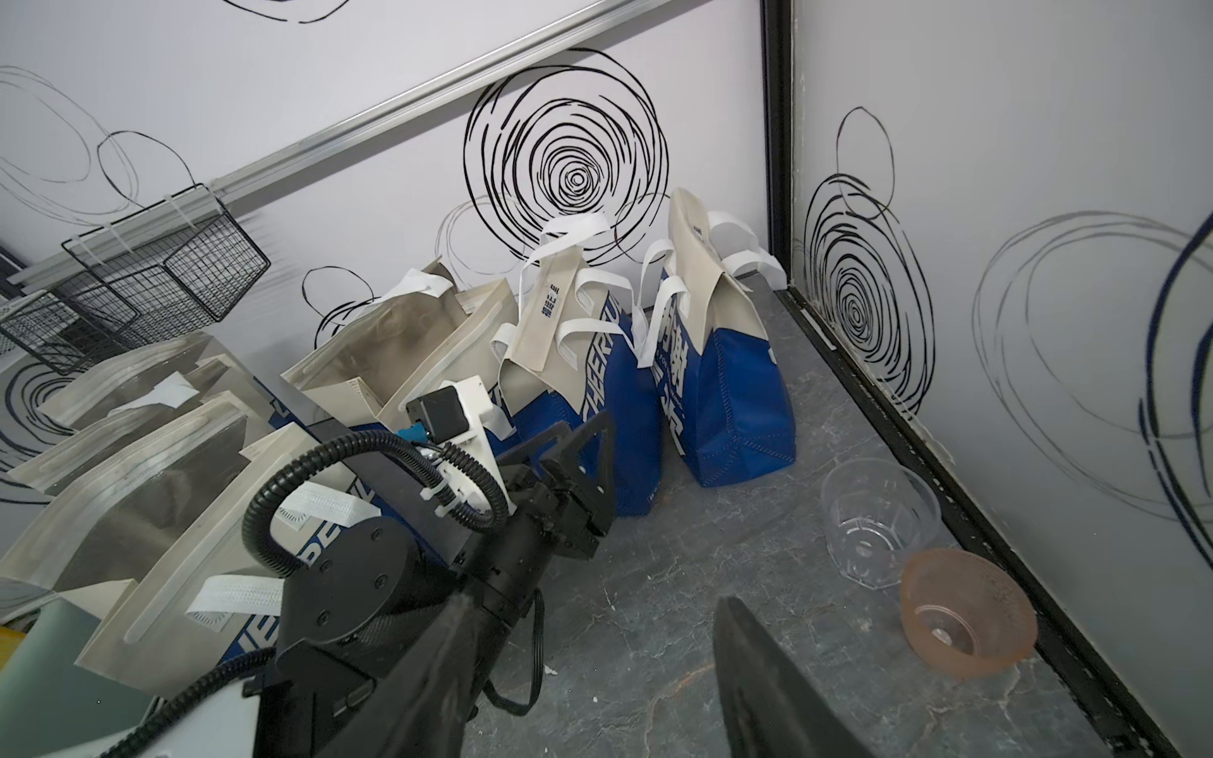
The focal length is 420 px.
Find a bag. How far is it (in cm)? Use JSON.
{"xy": [709, 354], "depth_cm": 39.5}
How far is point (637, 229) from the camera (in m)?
0.746
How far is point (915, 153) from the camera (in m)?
0.403
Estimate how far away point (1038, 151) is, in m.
0.289
